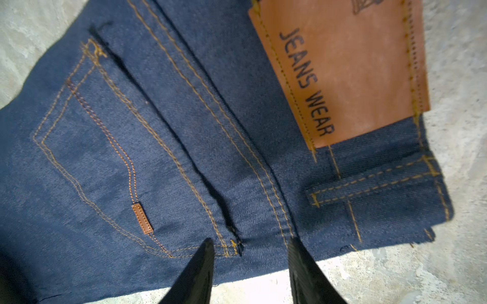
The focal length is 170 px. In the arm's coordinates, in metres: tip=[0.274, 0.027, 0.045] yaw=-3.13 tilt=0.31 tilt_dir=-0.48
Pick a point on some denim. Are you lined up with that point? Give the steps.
Denim: pixel (149, 114)
Spot straight below the gripper: (258, 214)
Offset right in the picture ≈ -0.070 m
Offset up in the picture ≈ 0.064 m
Picture right, in the arm's axes = (cos(yaw), sin(yaw)) = (cos(-3.13), sin(-3.13)) = (-1.000, -0.012)
Picture up, in the arm's axes = (-sin(yaw), cos(yaw)) = (0.012, -1.000)
Move = offset right · picture right + offset up · picture up = -0.070 · (-1.000, -0.012) + 0.064 · (0.012, -1.000) = (0.071, -0.063) m
New position = tip + move = (0.274, 0.027) + (0.071, -0.063) = (0.345, -0.036) m
Length of the move = √(0.071² + (-0.063)²) = 0.095 m
Lined up (within 0.02 m)? 0.095 ≥ 0.02, so no
